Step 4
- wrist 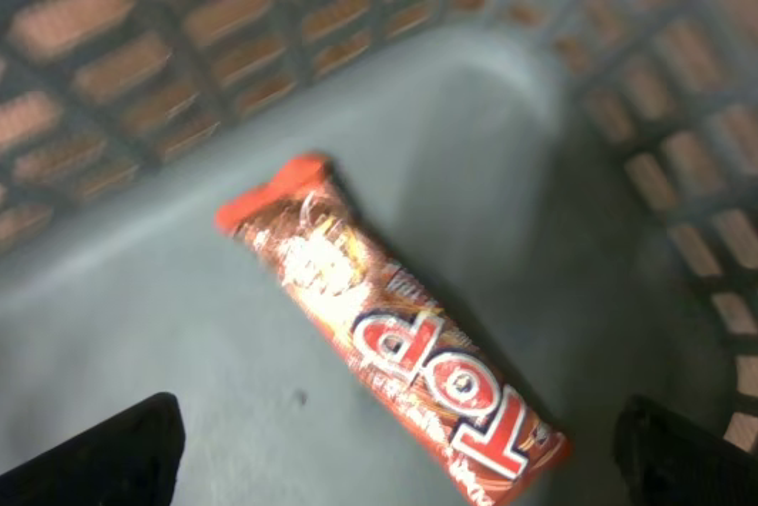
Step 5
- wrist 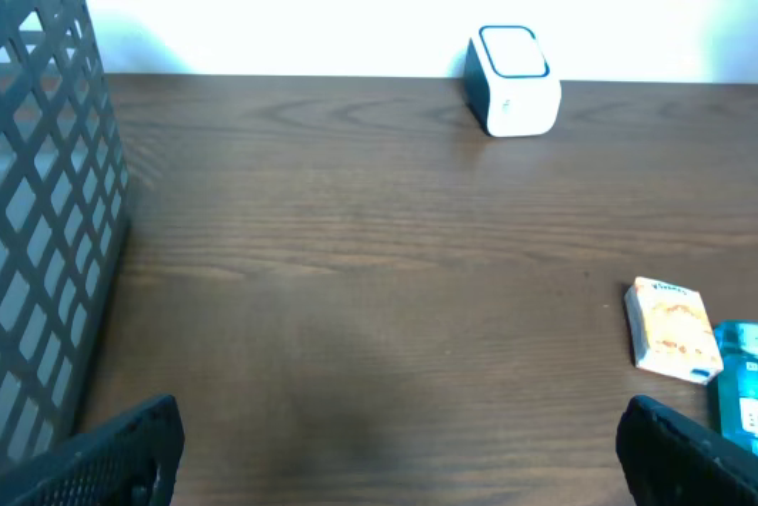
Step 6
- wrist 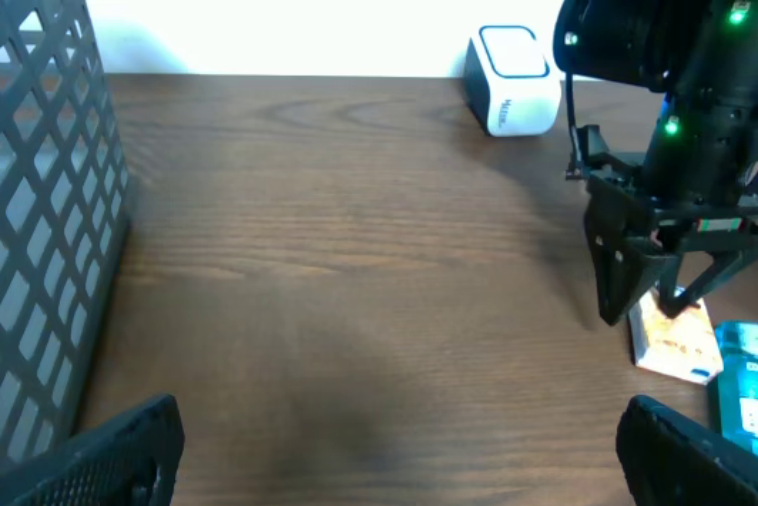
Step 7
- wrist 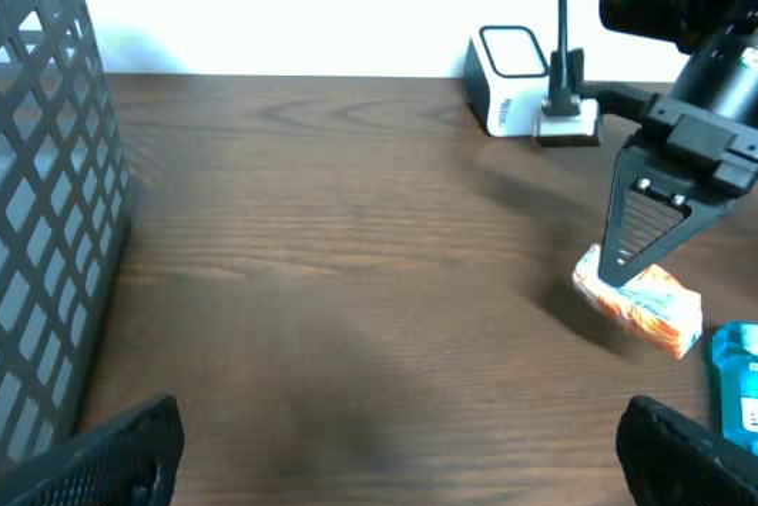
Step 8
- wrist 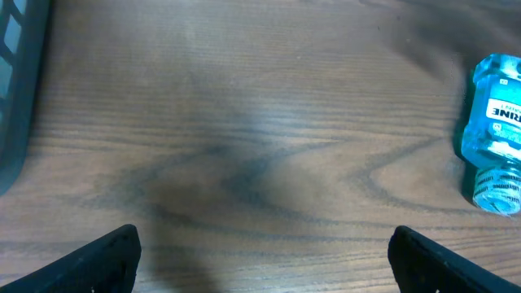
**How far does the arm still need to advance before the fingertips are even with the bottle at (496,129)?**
About 15.1 centimeters

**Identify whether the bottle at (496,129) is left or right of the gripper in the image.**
Right

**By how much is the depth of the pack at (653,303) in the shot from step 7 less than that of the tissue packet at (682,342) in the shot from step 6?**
4.9 centimeters

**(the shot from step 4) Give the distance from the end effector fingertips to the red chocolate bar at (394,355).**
About 9.6 centimeters

